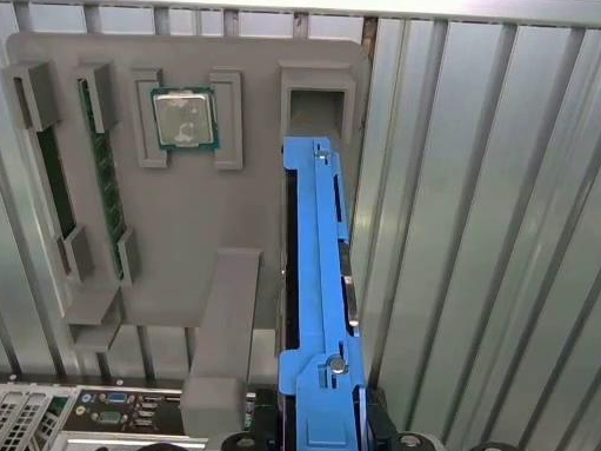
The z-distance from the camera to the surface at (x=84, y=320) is 12.6 inches.
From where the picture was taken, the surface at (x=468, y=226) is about 13.2 inches away.
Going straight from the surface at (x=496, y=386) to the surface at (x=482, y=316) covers 3.5 inches.
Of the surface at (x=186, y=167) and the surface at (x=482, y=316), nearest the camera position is the surface at (x=186, y=167).
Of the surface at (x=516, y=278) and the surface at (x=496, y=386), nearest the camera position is the surface at (x=516, y=278).
